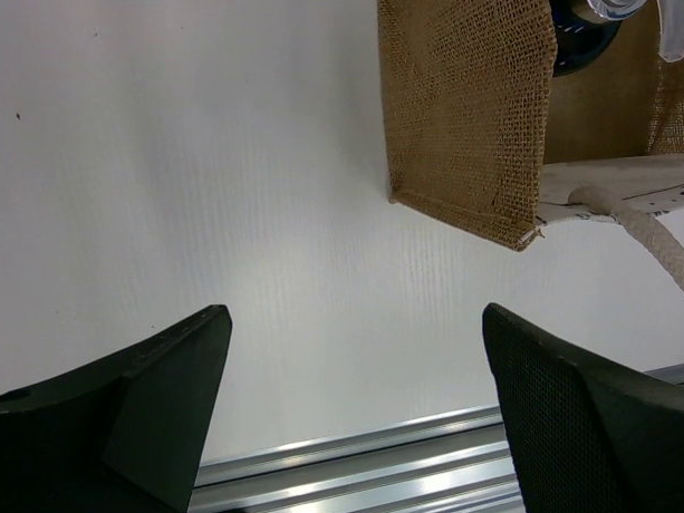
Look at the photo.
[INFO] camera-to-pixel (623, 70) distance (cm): 31.7
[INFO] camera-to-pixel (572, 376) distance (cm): 8.5
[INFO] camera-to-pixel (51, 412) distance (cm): 6.6
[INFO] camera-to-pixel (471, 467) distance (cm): 39.2
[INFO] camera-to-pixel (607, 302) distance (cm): 37.5
